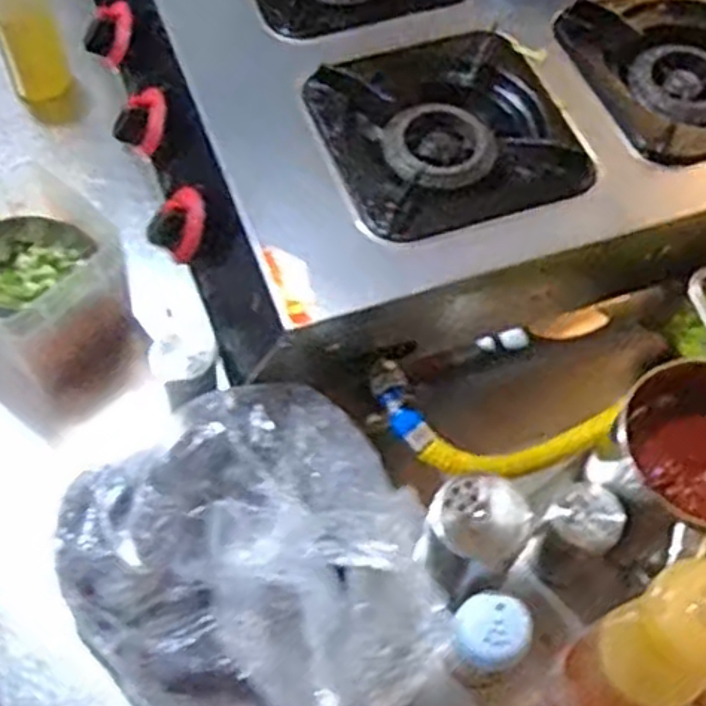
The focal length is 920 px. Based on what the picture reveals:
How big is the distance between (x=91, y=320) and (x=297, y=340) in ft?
0.592

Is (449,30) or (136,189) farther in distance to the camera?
(136,189)

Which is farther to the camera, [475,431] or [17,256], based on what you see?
[475,431]

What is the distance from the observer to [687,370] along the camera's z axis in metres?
0.643

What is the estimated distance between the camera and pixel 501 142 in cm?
70.8

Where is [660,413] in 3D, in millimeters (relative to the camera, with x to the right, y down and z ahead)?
(213, 42, 646)

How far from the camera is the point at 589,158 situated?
0.697m

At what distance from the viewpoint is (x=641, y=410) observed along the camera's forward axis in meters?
0.647

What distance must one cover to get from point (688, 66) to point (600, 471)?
34.3 cm

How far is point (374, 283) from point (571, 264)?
155mm

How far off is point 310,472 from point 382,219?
0.182 m

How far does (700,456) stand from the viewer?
63.9 cm

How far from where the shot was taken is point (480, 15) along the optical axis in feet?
2.485

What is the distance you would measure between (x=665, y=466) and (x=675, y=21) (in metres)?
0.383

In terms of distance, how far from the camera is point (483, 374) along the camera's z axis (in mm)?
796

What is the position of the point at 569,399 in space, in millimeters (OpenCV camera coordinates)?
(188, 41, 806)

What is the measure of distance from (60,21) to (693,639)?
742mm

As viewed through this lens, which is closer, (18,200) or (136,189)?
(18,200)

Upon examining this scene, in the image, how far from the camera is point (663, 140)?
2.295 ft

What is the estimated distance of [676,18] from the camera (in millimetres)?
777

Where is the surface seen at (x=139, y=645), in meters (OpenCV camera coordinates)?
(-0.138, 0.188, 0.586)
